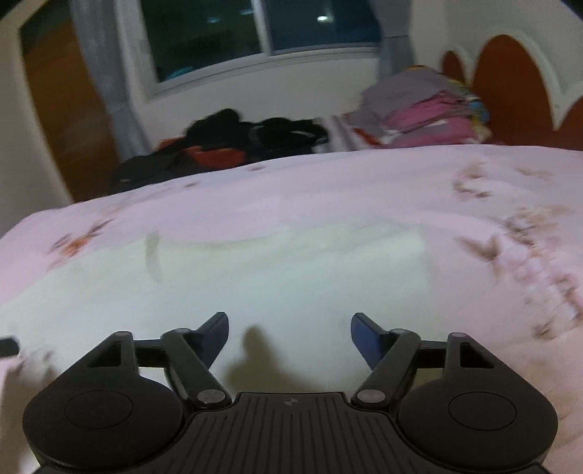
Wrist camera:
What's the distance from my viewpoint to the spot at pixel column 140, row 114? About 156.7 centimeters
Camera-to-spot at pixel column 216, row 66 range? About 145.4 centimeters
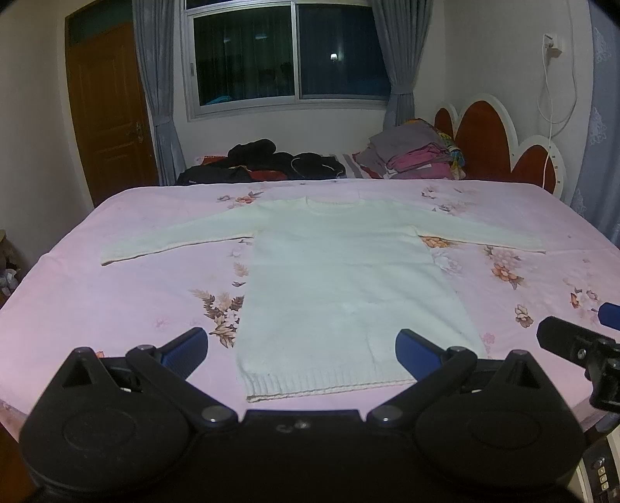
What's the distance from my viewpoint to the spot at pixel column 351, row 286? About 49.3 centimeters
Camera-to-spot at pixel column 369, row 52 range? About 182.6 centimeters
